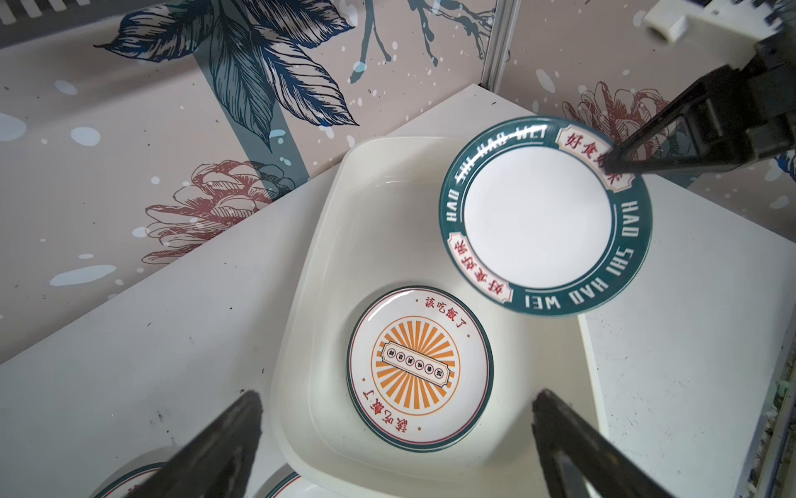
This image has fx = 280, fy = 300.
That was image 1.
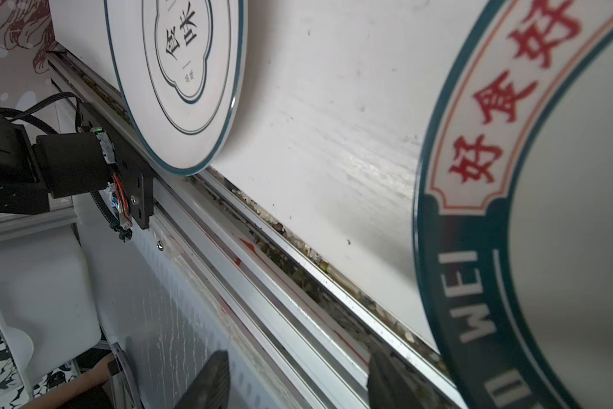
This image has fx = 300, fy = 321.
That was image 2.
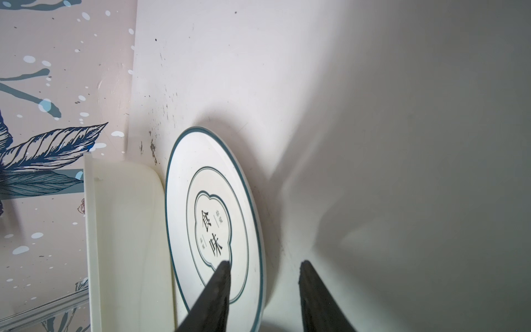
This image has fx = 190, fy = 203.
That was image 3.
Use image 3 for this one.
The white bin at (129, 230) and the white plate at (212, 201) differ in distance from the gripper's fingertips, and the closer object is the white plate.
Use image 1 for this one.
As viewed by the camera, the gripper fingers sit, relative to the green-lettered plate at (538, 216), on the left.
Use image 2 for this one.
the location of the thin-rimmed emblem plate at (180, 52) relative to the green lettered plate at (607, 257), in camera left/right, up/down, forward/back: 16 centimetres left, 10 centimetres up and 12 centimetres forward
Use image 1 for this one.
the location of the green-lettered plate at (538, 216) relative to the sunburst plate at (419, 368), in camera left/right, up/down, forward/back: 11 centimetres right, 17 centimetres up and 7 centimetres back
